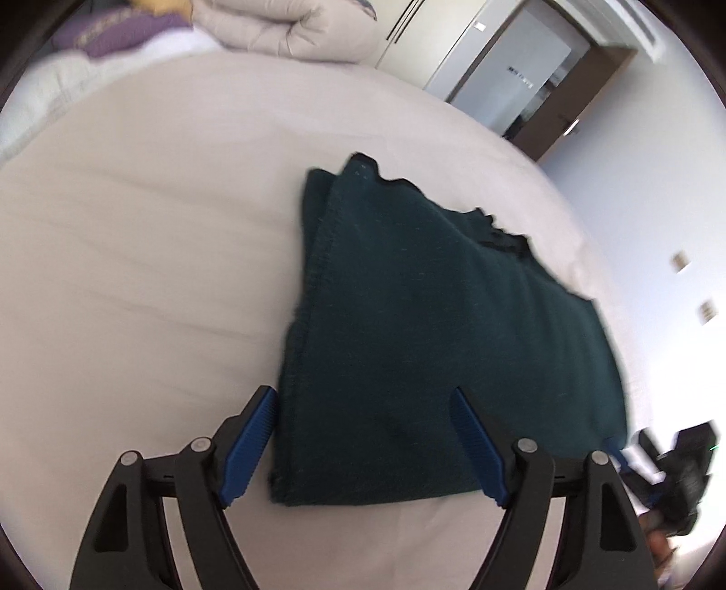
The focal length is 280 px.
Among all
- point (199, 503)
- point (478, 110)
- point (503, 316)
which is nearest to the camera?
point (199, 503)

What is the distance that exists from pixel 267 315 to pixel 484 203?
346 millimetres

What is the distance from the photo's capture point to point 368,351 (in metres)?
0.134

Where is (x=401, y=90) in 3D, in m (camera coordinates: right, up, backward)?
(0.124, 0.726, -0.689)

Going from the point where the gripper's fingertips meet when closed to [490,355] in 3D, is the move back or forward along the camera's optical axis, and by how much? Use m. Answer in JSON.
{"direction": "forward", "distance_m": 0.042}

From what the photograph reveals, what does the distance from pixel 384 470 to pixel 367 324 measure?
0.071 m

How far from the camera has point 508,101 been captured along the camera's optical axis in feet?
7.673

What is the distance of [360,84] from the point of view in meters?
0.526

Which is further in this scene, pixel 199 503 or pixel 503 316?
pixel 503 316

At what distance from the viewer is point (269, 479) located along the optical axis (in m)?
0.096

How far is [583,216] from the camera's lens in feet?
4.712

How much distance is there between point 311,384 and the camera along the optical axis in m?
0.114

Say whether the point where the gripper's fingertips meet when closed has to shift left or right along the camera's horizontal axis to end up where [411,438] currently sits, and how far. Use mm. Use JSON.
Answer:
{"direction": "right", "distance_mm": 23}

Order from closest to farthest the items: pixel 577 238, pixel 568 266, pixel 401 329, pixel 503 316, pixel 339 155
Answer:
pixel 401 329, pixel 503 316, pixel 339 155, pixel 568 266, pixel 577 238

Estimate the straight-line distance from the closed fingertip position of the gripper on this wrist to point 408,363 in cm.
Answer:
2.8

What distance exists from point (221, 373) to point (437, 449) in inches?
4.29

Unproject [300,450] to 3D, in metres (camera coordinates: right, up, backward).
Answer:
(-0.025, -0.054, -0.099)

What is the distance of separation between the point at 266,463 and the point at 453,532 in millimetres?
107

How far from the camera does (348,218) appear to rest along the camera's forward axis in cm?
16.8

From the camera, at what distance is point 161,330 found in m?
0.104

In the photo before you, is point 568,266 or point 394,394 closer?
point 394,394

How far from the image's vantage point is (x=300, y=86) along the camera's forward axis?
35.6 centimetres

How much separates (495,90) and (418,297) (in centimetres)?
363.0

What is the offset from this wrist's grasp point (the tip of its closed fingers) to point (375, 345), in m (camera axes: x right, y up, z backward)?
(0.006, 0.020, -0.007)

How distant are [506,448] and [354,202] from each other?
0.166 metres

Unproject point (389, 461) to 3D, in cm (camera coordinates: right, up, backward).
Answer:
(1.1, -6.7, -11.4)

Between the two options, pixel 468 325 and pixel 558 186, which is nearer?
pixel 468 325
